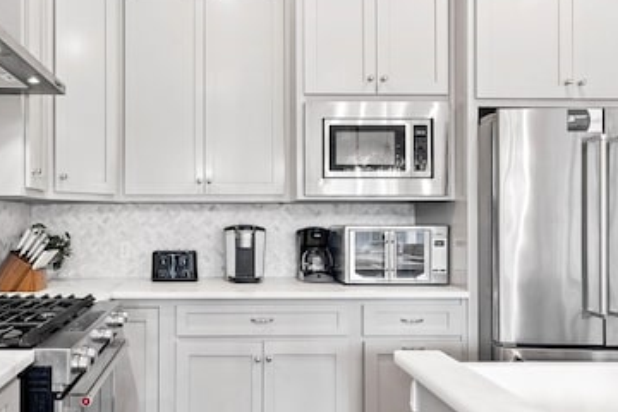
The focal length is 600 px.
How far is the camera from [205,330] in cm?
290

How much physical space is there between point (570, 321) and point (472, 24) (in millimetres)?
1512

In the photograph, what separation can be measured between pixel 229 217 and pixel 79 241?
2.97ft

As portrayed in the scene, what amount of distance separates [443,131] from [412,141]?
17 cm

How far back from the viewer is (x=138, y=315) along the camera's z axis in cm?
285

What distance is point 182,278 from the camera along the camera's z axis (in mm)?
3347

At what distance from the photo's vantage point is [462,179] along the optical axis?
10.6 feet

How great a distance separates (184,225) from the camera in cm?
355

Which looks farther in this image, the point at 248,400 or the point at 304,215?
the point at 304,215

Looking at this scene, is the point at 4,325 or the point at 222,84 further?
the point at 222,84

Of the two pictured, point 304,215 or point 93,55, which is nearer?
point 93,55

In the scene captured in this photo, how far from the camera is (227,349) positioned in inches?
115

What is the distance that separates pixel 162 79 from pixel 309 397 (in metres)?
1.86

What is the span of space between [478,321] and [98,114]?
221cm

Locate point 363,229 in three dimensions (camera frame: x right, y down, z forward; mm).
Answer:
(273, 125, 3255)

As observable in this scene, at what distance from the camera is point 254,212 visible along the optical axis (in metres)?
3.62

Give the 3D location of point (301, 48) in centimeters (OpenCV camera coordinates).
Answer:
(-5, -82, 322)

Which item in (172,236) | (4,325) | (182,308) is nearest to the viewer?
(4,325)

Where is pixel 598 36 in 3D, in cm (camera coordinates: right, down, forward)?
(142, -84, 331)

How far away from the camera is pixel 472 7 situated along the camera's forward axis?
3219 millimetres

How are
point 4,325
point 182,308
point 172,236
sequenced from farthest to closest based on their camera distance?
point 172,236
point 182,308
point 4,325

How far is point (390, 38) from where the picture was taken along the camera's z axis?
129 inches

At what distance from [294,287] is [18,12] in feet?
6.10
